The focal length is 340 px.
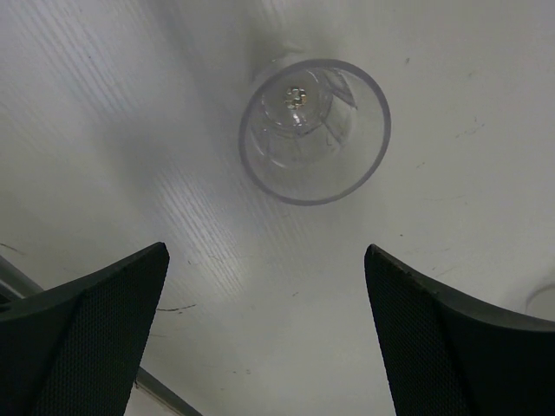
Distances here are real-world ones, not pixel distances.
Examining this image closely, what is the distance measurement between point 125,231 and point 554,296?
1.293 ft

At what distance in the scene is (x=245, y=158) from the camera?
0.217 meters

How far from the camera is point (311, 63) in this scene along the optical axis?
19.0cm

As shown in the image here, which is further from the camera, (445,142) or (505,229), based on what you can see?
(505,229)

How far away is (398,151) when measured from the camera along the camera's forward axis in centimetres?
22.8

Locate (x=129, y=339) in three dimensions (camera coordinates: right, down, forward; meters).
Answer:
(-0.049, 0.042, 0.112)

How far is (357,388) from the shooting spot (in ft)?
1.316

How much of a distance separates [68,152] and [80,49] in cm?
6.0

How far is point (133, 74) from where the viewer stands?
7.11 inches

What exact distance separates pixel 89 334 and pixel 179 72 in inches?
5.65

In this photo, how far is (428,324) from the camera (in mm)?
84

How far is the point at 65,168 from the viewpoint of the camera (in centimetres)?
20.5

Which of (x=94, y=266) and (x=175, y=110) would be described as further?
(x=94, y=266)

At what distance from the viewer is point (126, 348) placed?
0.358 feet

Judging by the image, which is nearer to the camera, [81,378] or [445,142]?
[81,378]

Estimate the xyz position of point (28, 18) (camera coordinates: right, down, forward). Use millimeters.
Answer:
(-119, -92, 161)
